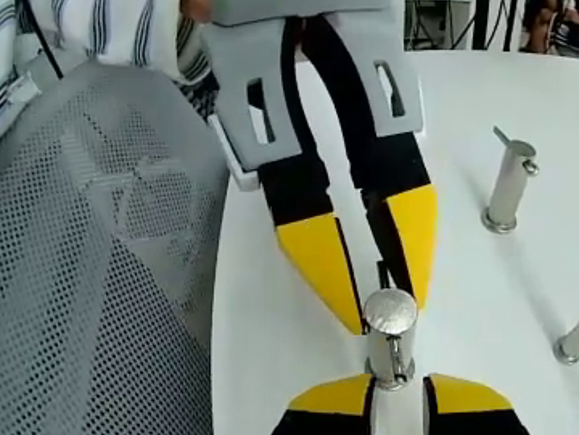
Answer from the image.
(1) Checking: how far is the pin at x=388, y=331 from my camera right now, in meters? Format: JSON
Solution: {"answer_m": 0.11}
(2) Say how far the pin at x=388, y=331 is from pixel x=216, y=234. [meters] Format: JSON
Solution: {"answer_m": 0.21}
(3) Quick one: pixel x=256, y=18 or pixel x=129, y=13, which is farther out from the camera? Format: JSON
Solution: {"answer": "pixel x=129, y=13"}
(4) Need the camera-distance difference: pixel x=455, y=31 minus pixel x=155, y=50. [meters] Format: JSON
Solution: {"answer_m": 1.61}
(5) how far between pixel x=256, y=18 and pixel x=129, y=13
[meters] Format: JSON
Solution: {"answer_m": 0.11}
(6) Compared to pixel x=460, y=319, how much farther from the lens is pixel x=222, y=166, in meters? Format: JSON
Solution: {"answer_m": 0.16}
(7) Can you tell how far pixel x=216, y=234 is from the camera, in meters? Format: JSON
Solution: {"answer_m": 0.29}
